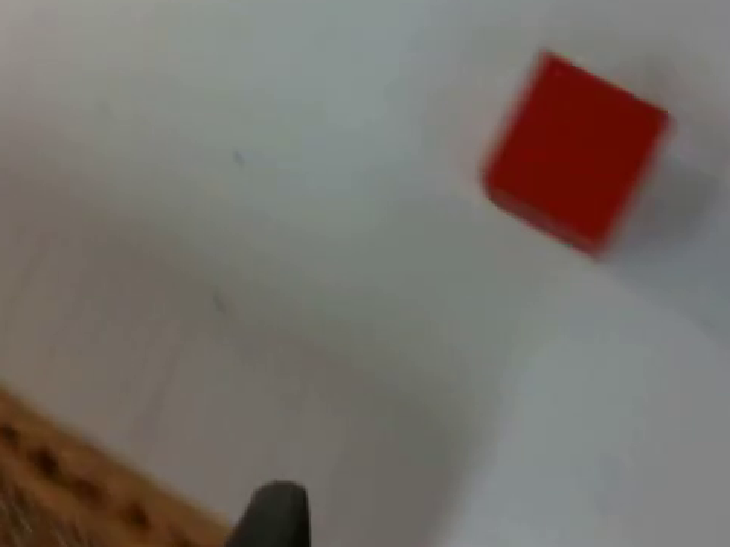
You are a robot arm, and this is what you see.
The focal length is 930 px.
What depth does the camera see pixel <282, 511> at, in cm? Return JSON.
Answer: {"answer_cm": 10.6}
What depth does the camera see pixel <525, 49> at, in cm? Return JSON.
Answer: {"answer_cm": 37.8}
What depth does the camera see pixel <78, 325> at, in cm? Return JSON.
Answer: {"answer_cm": 39.5}
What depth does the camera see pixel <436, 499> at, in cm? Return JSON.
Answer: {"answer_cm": 35.8}
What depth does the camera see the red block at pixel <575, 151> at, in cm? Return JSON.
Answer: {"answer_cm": 32.1}
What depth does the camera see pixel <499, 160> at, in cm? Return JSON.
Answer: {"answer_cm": 32.9}
